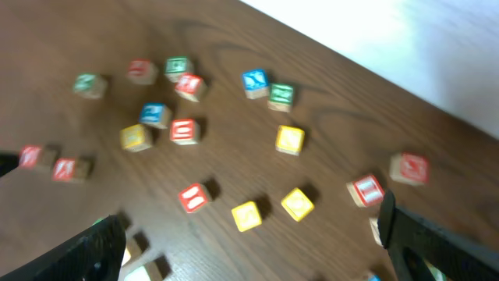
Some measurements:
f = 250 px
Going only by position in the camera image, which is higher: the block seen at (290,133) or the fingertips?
The block seen at (290,133).

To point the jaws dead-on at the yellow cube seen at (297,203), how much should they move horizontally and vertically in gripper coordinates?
62 millimeters right, then 134 millimeters down.

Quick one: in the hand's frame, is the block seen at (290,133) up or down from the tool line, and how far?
64 millimeters down.

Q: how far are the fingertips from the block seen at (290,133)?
258 millimeters.

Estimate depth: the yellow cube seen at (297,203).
319 millimeters.

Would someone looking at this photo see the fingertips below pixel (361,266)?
No.

